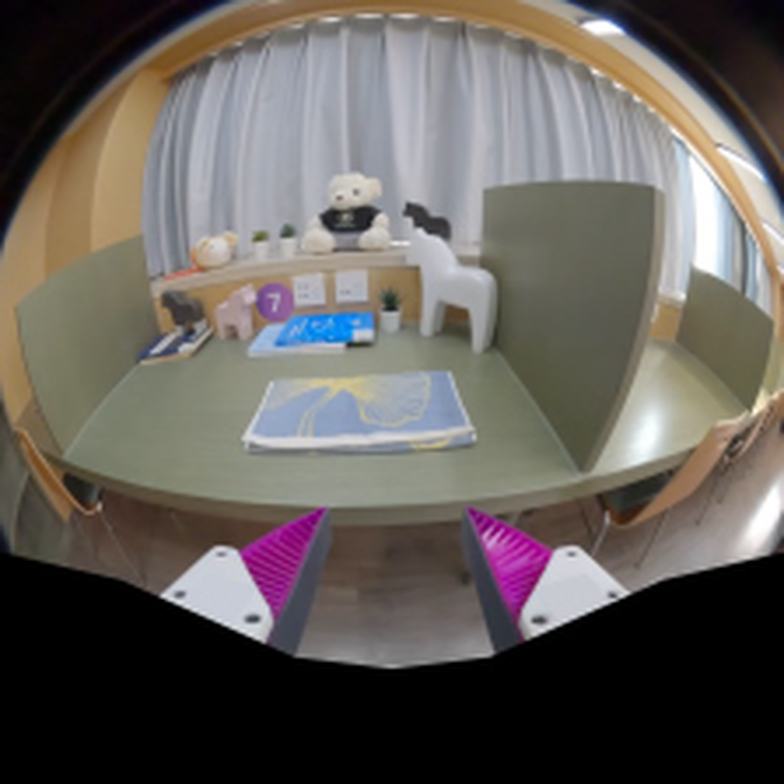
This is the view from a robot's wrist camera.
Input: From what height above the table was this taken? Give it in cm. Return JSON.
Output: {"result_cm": 31.2}
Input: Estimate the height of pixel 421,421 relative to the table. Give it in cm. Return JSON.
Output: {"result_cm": 1.7}
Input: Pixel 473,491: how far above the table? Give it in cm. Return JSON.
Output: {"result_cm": 0.0}
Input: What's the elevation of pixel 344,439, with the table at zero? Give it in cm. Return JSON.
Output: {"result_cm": 1.6}
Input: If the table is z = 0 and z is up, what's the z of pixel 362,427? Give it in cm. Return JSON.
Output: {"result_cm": 1.5}
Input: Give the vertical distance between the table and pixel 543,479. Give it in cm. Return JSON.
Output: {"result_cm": 0.0}
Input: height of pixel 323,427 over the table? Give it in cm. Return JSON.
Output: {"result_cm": 1.6}
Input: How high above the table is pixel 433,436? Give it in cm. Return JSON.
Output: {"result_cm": 1.9}
